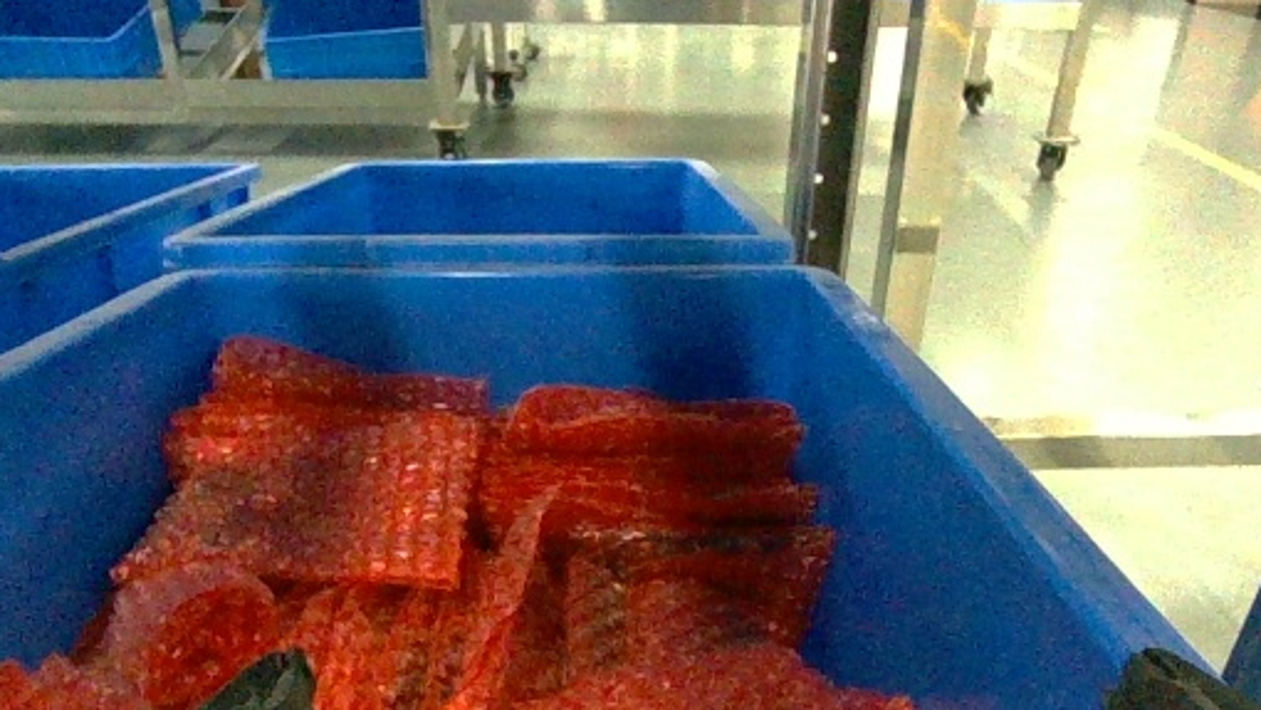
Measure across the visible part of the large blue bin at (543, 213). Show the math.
Physical size ≈ 35.0 cm
Edge pixels: (228, 213), (765, 213)
Apparent size = 765 - 228 = 537 px
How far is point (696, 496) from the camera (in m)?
0.43
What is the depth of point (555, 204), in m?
0.97
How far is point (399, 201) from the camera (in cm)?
96.7
